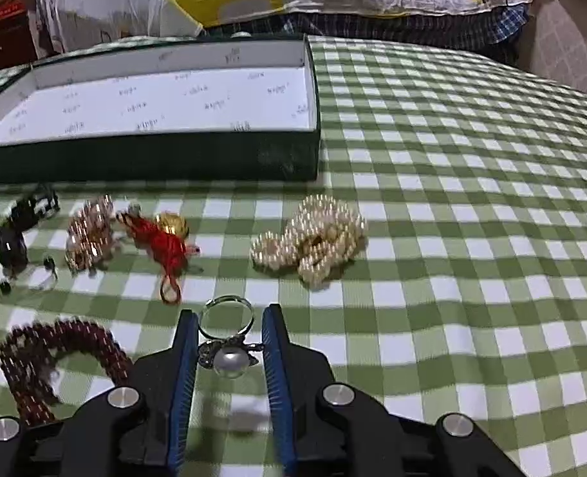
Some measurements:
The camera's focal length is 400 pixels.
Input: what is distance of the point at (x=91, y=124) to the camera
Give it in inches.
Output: 11.7
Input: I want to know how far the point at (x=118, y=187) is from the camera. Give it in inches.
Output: 9.1
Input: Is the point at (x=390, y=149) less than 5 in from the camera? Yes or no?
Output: no
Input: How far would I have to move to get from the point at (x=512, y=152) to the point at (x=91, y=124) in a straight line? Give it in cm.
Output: 35.1
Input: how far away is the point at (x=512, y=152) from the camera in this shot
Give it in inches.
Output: 10.8
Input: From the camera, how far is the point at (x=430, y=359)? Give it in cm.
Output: 14.9
